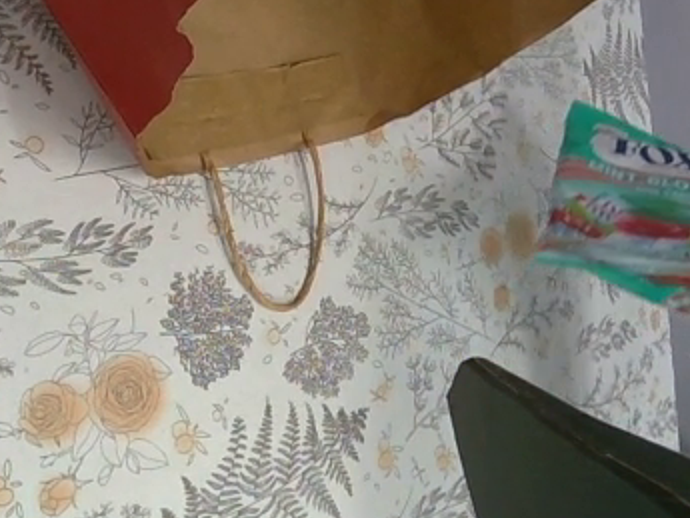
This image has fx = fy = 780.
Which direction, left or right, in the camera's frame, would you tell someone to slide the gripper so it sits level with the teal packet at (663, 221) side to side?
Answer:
Right
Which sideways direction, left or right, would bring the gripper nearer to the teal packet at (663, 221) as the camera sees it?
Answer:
Right
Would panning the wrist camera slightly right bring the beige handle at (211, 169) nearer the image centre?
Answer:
No
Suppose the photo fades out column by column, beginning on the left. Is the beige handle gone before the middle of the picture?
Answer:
Yes
